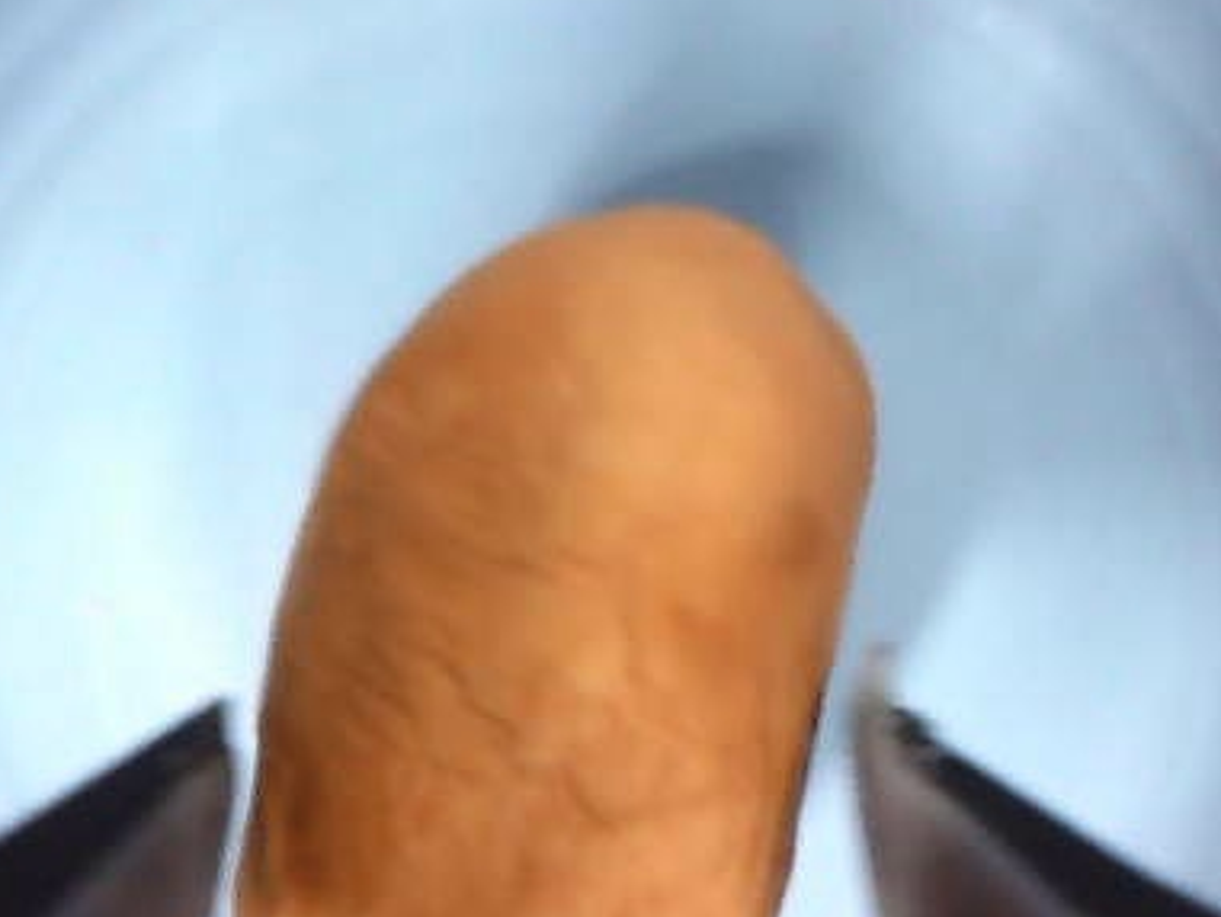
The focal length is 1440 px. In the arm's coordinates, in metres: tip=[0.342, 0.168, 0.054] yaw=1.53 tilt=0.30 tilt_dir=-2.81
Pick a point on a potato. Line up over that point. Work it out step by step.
Potato: pixel (559, 690)
Where the gripper would land: (549, 736)
Gap right in the image ≈ 0.003 m
Gap up in the image ≈ 0.008 m
Image right, in the arm's axes = (cos(yaw), sin(yaw)) = (cos(1.53), sin(1.53)) = (0.041, 0.999)
Image up, in the arm's axes = (-sin(yaw), cos(yaw)) = (-0.999, 0.041)
Move = gap right × image right + gap up × image up = 0.003 × (0.041, 0.999) + 0.008 × (-0.999, 0.041) = (-0.008, 0.003) m
Goal = tip + move = (0.342, 0.168) + (-0.008, 0.003) = (0.334, 0.171) m
Distance to move = √((-0.008)² + 0.003²) = 0.009 m
Lined up already (within 0.02 m)? 0.009 < 0.02, so yes
